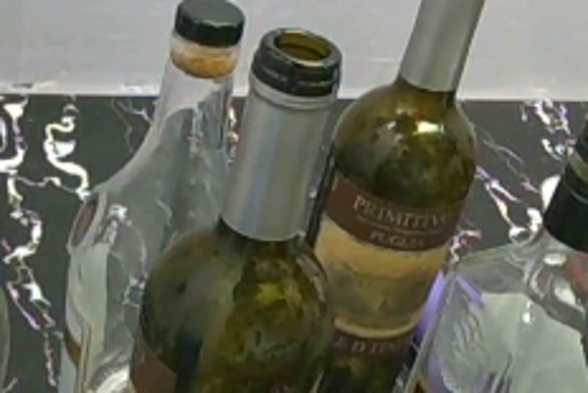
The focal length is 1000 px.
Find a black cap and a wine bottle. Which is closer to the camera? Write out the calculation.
Black cap: pixel (206, 21), depth ≈ 40.4 cm
Wine bottle: pixel (234, 338), depth ≈ 35.3 cm
Compare the depths: 35.3 < 40.4
Closer: wine bottle
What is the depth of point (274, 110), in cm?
31.8
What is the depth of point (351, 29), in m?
0.895
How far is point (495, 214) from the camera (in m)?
0.814
